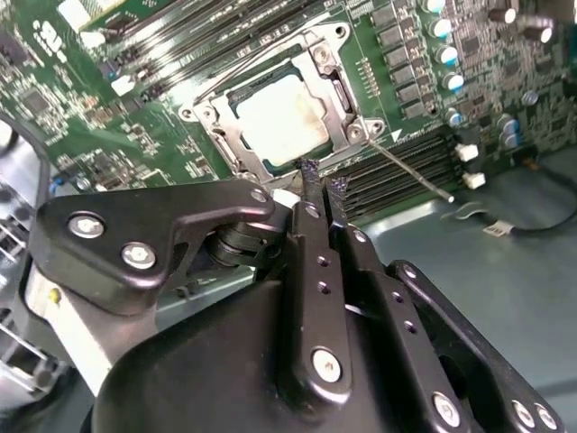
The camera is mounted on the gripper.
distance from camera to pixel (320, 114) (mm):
196
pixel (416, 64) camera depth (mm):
186
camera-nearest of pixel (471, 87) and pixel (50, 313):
pixel (50, 313)
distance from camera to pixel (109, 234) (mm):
70
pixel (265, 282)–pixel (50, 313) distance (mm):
45
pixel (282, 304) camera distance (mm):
81
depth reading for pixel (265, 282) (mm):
86
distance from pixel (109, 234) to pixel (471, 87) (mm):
197
